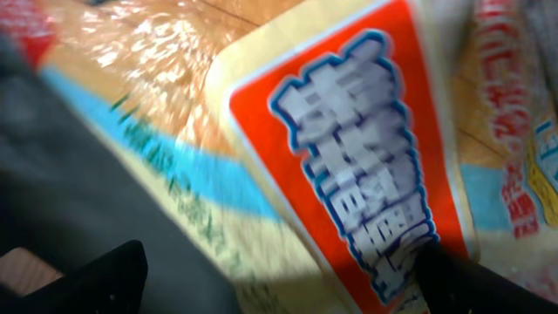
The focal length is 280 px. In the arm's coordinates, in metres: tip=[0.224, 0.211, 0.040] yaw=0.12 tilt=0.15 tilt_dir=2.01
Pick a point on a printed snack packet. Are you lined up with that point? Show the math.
Printed snack packet: pixel (330, 99)
Where the gripper would land: (278, 257)
Error right in the picture ~ 0.012 m
Error up in the picture ~ 0.054 m
Picture right, in the arm's axes = (cos(yaw), sin(yaw)) = (cos(0.12), sin(0.12)) = (0.993, 0.120)
Picture up, in the arm's axes = (-sin(yaw), cos(yaw)) = (-0.120, 0.993)
Move = error right * picture right + error up * picture up = 0.012 * (0.993, 0.120) + 0.054 * (-0.120, 0.993) = (0.005, 0.055) m
New position = tip + move = (0.224, 0.211) + (0.005, 0.055) = (0.229, 0.266) m
Length of the move = sqrt(0.005**2 + 0.055**2) = 0.055 m
Lined up (within 0.02 m)? 0.055 >= 0.02, so no
